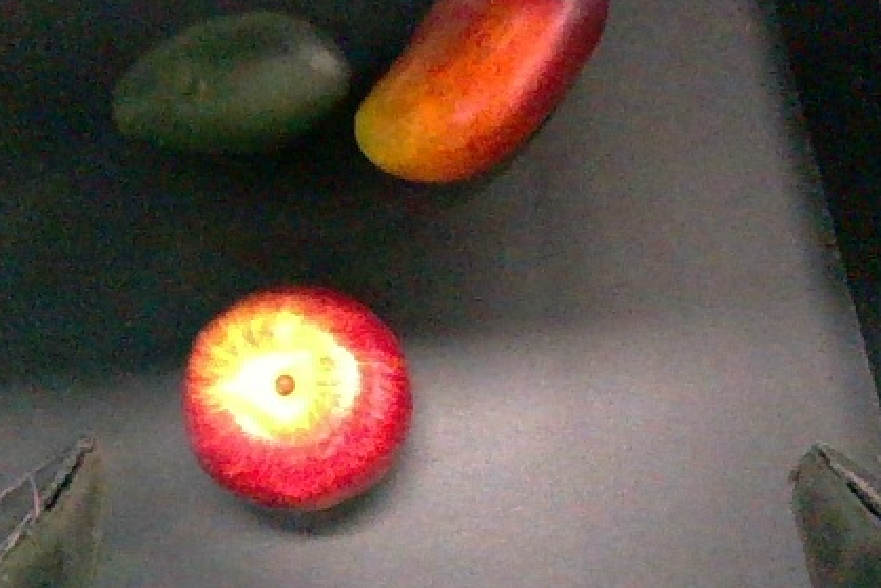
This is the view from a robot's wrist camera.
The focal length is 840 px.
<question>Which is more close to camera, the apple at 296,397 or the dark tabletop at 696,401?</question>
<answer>apple</answer>
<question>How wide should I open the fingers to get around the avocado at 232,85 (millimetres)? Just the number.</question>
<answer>55</answer>
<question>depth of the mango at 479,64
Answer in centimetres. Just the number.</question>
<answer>32.8</answer>
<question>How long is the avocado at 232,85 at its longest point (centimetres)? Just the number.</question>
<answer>9.6</answer>
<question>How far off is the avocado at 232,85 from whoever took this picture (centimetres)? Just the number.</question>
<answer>33.2</answer>
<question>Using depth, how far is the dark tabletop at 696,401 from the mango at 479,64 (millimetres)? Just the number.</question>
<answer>160</answer>
